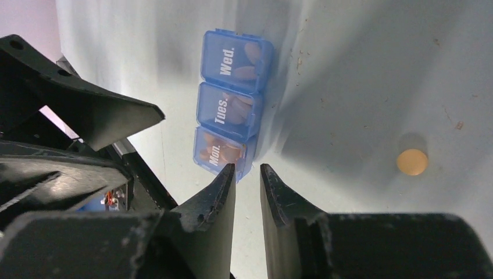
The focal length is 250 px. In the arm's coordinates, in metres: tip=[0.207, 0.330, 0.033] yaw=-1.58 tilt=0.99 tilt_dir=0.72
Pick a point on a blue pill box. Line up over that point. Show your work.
Blue pill box: at (228, 107)
Where the gripper would land: (248, 169)
Error right in the picture ≈ -0.009 m
Error up in the picture ≈ 0.037 m
Picture right, in the arm's axes = (cos(yaw), sin(yaw)) = (cos(-1.58), sin(-1.58)) = (-0.009, -1.000)
Picture up, in the arm's axes = (-sin(yaw), cos(yaw)) = (1.000, -0.009)
Move = error right × picture right + error up × picture up = -0.009 × (-0.009, -1.000) + 0.037 × (1.000, -0.009) = (0.037, 0.009) m
Goal = tip + move = (0.207, 0.330) + (0.037, 0.009) = (0.244, 0.339) m
Length of the move = √(0.037² + 0.009²) = 0.038 m
Lined up before moving (within 0.02 m)? 0.038 ≥ 0.02, so no
